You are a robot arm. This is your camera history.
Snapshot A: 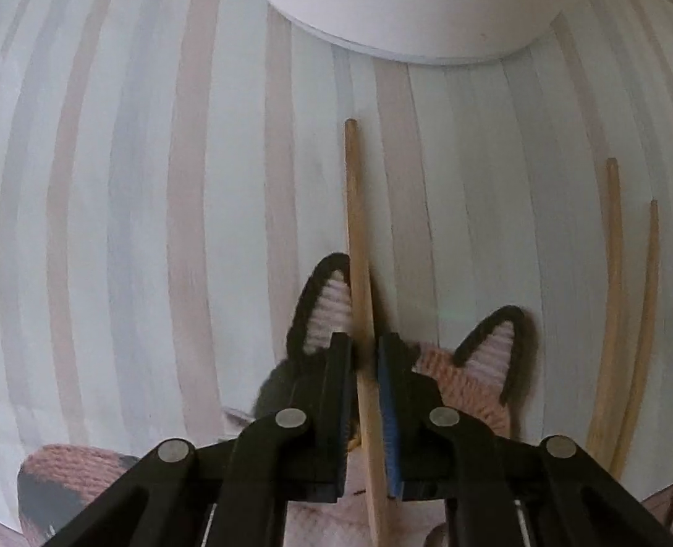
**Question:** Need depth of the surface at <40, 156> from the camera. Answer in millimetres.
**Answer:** 134

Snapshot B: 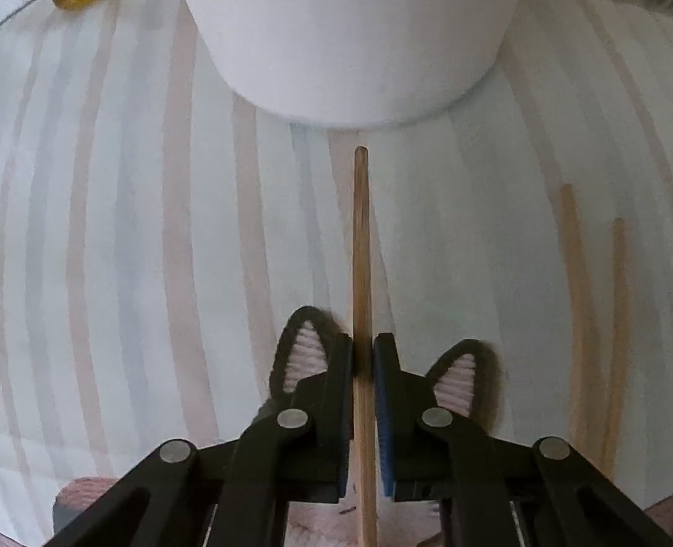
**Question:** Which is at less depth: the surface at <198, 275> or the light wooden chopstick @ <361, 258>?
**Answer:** light wooden chopstick @ <361, 258>

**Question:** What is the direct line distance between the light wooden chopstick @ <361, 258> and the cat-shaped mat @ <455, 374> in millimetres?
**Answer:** 64

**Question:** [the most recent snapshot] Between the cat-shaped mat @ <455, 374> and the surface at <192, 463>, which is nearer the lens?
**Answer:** surface at <192, 463>

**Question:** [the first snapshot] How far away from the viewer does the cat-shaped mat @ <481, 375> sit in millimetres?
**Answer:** 134

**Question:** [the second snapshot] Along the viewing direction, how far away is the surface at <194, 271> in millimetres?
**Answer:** 163

